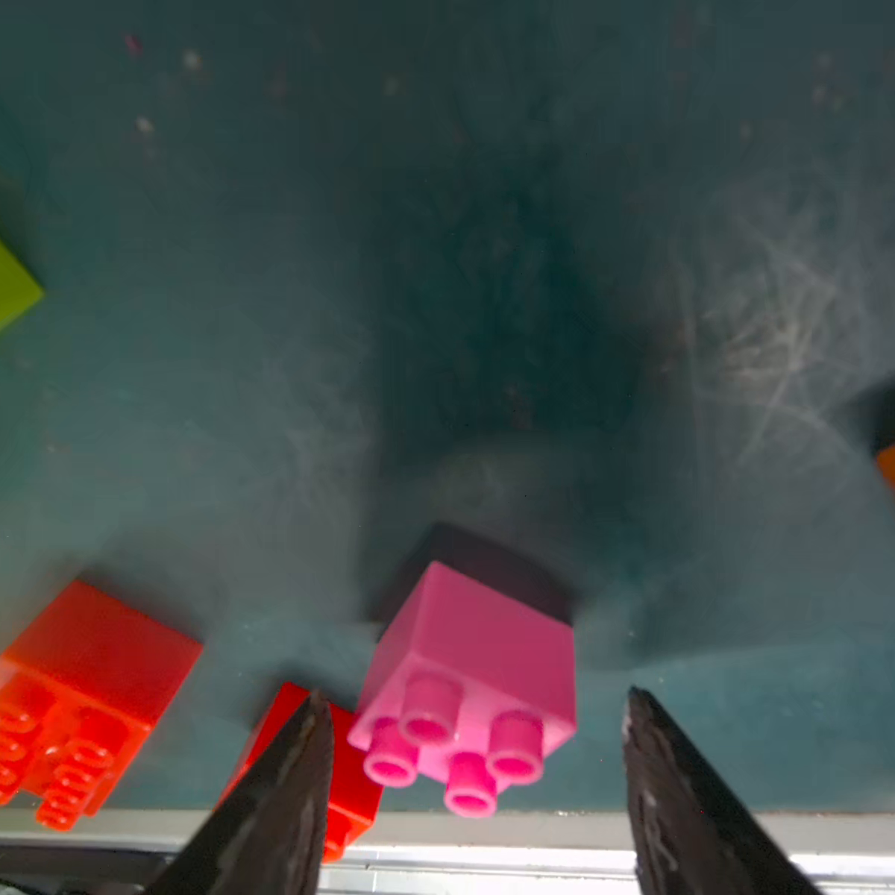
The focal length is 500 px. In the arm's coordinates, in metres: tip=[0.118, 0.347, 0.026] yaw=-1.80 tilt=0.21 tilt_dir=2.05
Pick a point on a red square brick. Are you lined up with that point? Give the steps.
Red square brick: pixel (354, 809)
Spot straight below the gripper: (462, 727)
Offset right in the image ≈ -0.023 m
Offset up in the image ≈ -0.030 m
Image right, in the arm's axes = (cos(yaw), sin(yaw)) = (cos(-1.80), sin(-1.80)) = (-0.227, -0.974)
Image up, in the arm's axes = (-sin(yaw), cos(yaw)) = (0.974, -0.227)
Move = offset right × image right + offset up × image up = -0.023 × (-0.227, -0.974) + (-0.030) × (0.974, -0.227) = (-0.024, 0.029) m
New position = tip + move = (0.118, 0.347) + (-0.024, 0.029) = (0.094, 0.376) m
Distance to move = √((-0.024)² + 0.029²) = 0.038 m
Lined up (within 0.02 m)? 0.038 ≥ 0.02, so no
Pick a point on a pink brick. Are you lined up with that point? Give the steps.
Pink brick: pixel (465, 666)
Spot straight below the gripper: (462, 727)
Offset right in the image ≈ 0.001 m
Offset up in the image ≈ 0.023 m
Image right, in the arm's axes = (cos(yaw), sin(yaw)) = (cos(-1.80), sin(-1.80)) = (-0.227, -0.974)
Image up, in the arm's axes = (-sin(yaw), cos(yaw)) = (0.974, -0.227)
Move = offset right × image right + offset up × image up = 0.001 × (-0.227, -0.974) + 0.023 × (0.974, -0.227) = (0.022, -0.006) m
New position = tip + move = (0.118, 0.347) + (0.022, -0.006) = (0.140, 0.341) m
Distance to move = √(0.022² + (-0.006)²) = 0.023 m
Lined up (within 0.02 m)? 0.023 ≥ 0.02, so no
